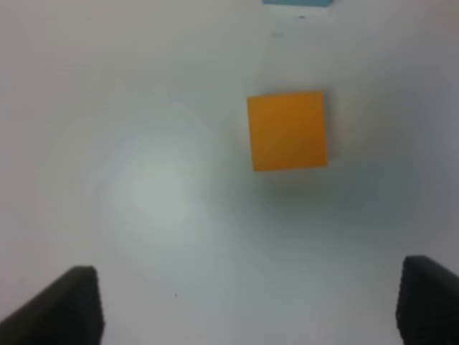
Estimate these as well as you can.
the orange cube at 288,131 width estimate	42 mm.
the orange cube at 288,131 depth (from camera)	237 mm.
